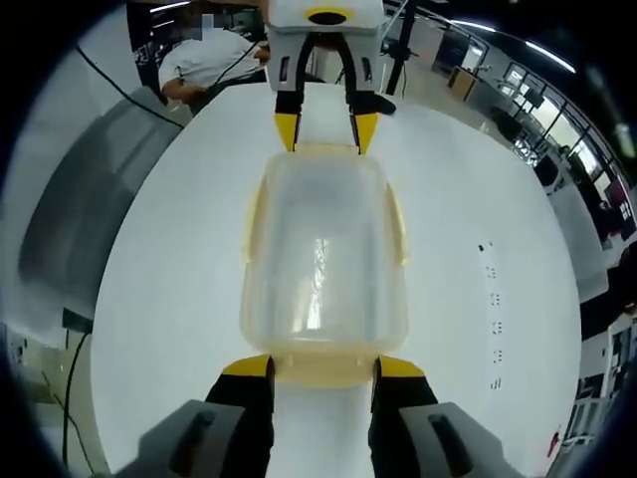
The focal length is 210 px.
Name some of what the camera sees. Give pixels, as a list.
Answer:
- grey chair [80, 209]
- seated person [204, 65]

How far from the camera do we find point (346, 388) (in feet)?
0.580

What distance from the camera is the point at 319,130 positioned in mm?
336

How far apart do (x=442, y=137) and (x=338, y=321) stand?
1.573ft

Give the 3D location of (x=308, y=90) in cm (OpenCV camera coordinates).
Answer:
(-3.0, -43.4, 42.8)

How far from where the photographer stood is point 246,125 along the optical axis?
339mm

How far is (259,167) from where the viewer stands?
0.944 feet

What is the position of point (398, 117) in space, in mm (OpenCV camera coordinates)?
(189, -328, 395)

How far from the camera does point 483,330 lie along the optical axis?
20.5 centimetres

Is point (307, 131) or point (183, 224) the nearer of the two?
point (183, 224)

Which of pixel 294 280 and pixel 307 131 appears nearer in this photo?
pixel 294 280

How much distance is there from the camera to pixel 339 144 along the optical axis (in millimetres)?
320

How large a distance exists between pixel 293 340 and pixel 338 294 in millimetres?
64

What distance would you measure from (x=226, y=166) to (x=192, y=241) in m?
0.135

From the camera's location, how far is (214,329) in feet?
0.630

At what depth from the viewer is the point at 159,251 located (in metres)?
0.222

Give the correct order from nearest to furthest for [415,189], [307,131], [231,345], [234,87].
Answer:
1. [231,345]
2. [415,189]
3. [307,131]
4. [234,87]

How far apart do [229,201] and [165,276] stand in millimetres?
130
